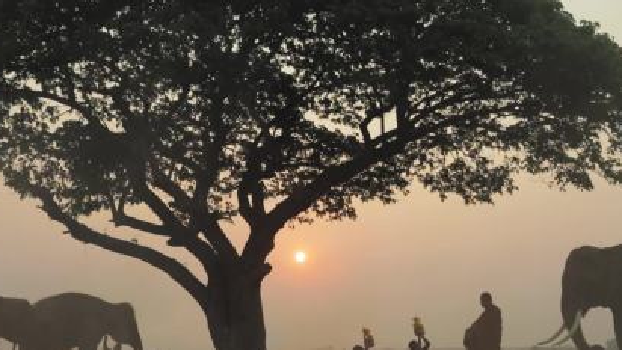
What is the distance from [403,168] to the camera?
23564 mm

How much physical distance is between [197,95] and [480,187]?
29.1 feet

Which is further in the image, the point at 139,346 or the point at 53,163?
the point at 139,346

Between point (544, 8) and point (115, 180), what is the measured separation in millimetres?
11211

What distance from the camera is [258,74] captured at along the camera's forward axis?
18553mm

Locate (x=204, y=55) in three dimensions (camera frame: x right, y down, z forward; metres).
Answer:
(-2.33, -2.63, 18.16)

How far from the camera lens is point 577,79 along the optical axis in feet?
61.0

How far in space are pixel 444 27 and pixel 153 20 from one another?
635cm

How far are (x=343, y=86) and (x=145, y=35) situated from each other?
16.5 ft

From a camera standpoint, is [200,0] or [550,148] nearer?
[200,0]

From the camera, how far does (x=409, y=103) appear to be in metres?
20.6

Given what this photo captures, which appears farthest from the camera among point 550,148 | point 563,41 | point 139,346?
point 139,346

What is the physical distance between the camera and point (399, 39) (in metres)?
18.4

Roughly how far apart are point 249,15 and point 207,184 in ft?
15.4

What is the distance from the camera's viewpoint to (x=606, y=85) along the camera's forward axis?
18.8 m

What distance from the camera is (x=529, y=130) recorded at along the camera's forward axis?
21485mm

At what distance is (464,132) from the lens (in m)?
22.1

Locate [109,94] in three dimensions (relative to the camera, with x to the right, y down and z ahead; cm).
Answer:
(-477, -192, 1973)

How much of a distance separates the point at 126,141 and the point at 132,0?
3295mm

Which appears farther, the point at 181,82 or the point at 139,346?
the point at 139,346

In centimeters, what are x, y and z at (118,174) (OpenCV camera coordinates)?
(-469, -2, 2032)

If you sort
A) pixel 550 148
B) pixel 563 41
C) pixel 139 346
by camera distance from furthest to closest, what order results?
pixel 139 346 → pixel 550 148 → pixel 563 41

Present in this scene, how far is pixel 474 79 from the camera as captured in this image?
64.8 feet
